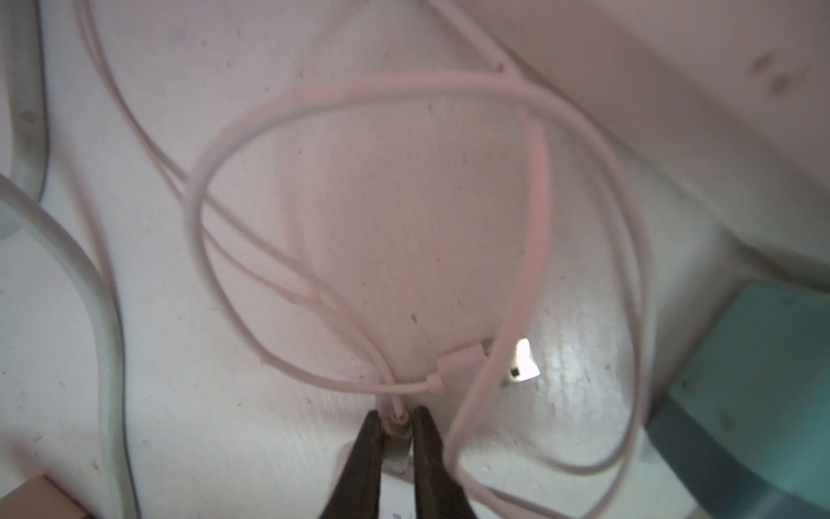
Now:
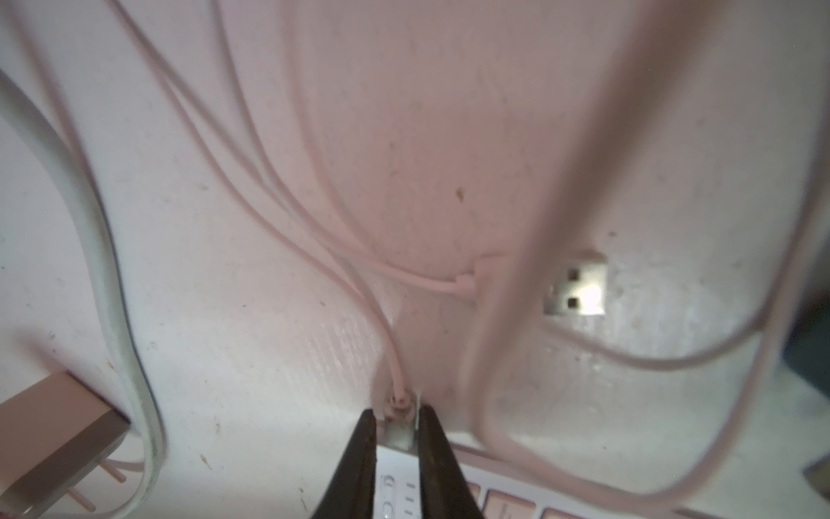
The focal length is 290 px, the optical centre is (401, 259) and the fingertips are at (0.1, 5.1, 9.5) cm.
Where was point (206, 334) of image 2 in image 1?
[200, 431]
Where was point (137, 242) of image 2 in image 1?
[147, 351]
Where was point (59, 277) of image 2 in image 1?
[62, 380]
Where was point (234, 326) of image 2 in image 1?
[228, 422]
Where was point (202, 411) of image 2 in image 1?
[186, 509]
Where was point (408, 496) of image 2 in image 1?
out of view
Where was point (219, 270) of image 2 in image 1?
[219, 374]
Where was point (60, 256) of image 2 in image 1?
[69, 362]
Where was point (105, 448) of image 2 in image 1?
out of view
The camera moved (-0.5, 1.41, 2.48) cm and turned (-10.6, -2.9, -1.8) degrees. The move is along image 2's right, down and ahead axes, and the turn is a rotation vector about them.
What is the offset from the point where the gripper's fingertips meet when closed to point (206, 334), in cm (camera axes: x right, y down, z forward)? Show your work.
Same point in image 1: (200, 431)
Lens distortion: small
Corrected for the turn = (200, 431) rotated by (10.6, 2.9, 1.8) degrees = (232, 356)
Parallax in x = 232 − 206 = 26 px
Pixels from centre = 232 − 401 = -169 px
Depth = (focal length × move right − pixels from centre × move ahead) ÷ parallax = (290 × (-0.5) − (-169) × 2.48) ÷ 26 = (-145 − (-419.12)) ÷ 26 = 274.12 ÷ 26 = 10.5 cm
Right of the camera = (x − centre x) × depth ÷ focal length = (206 − 401) × 10.5 ÷ 290 = -7.1 cm
Down from the camera = (y − centre y) × depth ÷ focal length = (334 − 259) × 10.5 ÷ 290 = 2.7 cm
Offset = (right, down, depth) − fingertips = (-7.1, 2.7, 10.5) − (0.1, 5.1, 9.5) = (-7.2, -2.4, 1.0) cm
Between the fingers? no
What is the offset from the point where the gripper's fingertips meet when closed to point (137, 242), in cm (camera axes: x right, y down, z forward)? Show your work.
Same point in image 1: (147, 351)
Lens distortion: small, but non-square pixels can throw off triangulation
Estimated depth ≈ 9.8 cm
Right of the camera = (x − centre x) × depth ÷ focal length = (137 − 401) × 9.8 ÷ 290 = -8.9 cm
Down from the camera = (y − centre y) × depth ÷ focal length = (242 − 259) × 9.8 ÷ 290 = -0.6 cm
Offset = (right, down, depth) − fingertips = (-8.9, -0.6, 9.8) − (0.1, 5.1, 9.5) = (-9.0, -5.7, 0.3) cm
Between the fingers? no
